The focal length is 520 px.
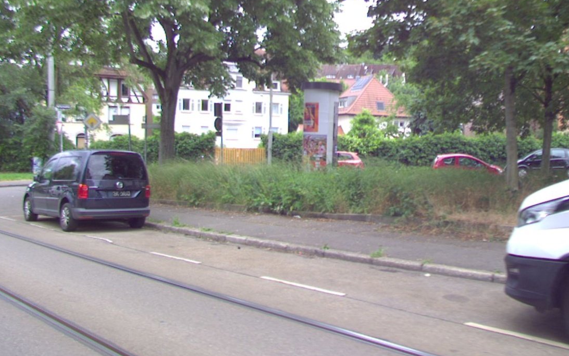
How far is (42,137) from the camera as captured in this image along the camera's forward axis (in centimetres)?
3684

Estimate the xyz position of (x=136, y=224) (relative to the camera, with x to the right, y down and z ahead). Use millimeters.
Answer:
(-3480, 1075, 12981)

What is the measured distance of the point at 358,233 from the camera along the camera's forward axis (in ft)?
32.4

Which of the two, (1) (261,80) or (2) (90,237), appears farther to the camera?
(1) (261,80)

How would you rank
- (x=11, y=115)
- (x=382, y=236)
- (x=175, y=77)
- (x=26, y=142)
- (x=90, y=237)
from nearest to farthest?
(x=382, y=236) < (x=90, y=237) < (x=175, y=77) < (x=26, y=142) < (x=11, y=115)

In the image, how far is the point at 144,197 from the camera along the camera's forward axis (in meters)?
12.5

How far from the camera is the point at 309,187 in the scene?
40.5ft

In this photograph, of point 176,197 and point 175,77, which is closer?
point 176,197

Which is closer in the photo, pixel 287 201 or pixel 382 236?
pixel 382 236

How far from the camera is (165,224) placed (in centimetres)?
1290

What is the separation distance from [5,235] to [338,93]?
12.4 metres

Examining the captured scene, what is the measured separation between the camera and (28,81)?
141 ft

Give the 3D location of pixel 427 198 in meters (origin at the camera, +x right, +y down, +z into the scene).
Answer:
(2.81, 0.40, 10.03)

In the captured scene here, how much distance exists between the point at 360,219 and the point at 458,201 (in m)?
2.07

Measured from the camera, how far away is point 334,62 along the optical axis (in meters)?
21.4

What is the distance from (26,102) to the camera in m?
38.4

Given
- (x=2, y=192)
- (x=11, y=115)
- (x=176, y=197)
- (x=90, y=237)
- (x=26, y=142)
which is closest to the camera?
(x=90, y=237)

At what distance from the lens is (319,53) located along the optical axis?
17.9 metres

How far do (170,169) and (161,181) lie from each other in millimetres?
816

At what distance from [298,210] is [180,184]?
585cm

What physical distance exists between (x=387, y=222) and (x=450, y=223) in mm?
1440

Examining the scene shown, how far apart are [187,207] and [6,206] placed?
25.5 feet

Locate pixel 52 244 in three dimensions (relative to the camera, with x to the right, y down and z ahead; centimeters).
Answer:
(-415, 115, 1002)
